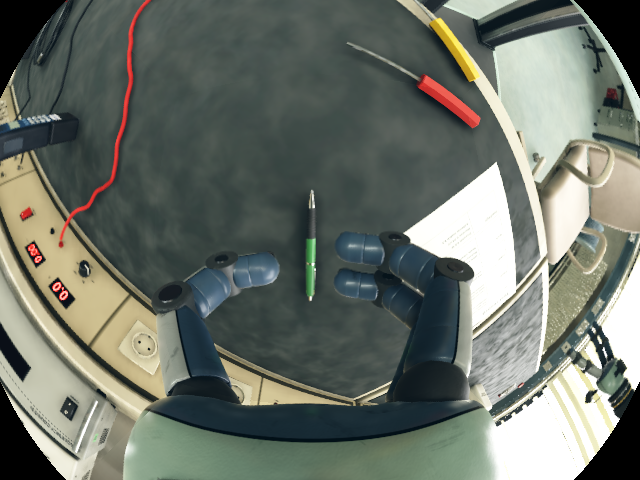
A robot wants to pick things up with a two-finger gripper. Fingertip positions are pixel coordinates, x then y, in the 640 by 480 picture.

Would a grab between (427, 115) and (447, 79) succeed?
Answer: Yes

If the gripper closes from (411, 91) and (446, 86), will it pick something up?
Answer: Yes

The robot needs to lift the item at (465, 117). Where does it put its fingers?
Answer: [[411, 96], [423, 69]]

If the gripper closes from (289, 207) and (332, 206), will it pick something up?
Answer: No

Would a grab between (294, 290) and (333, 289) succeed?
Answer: No

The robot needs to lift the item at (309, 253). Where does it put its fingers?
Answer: [[296, 252], [325, 252]]

